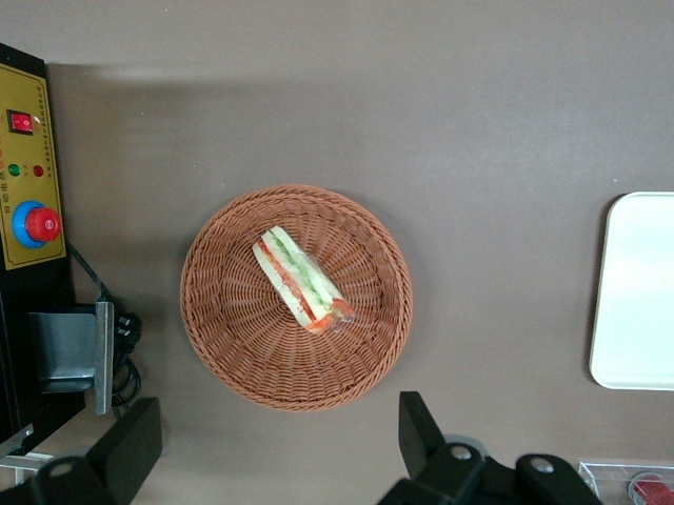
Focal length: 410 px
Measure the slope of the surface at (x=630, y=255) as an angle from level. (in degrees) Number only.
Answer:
1
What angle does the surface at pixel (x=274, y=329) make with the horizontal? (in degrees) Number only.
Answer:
2
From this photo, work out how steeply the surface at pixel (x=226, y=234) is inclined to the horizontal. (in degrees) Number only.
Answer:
60
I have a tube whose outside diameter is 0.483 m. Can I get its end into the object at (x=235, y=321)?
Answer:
No
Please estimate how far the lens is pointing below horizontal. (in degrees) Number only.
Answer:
80
